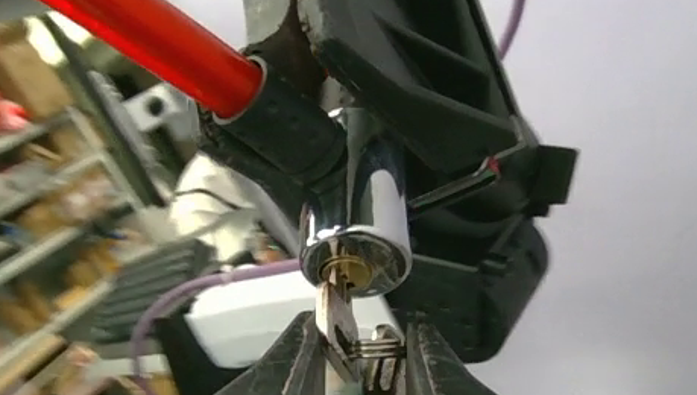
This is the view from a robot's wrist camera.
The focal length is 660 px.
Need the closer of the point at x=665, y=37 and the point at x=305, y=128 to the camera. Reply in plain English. The point at x=305, y=128 sits closer.
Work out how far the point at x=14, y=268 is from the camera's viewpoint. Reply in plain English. I'd say 11.6 ft.
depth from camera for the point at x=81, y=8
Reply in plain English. Roughly 0.4 ft.
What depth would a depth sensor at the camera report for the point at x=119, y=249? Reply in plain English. About 13.1 ft.
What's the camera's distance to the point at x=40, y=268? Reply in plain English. 12.2 ft.
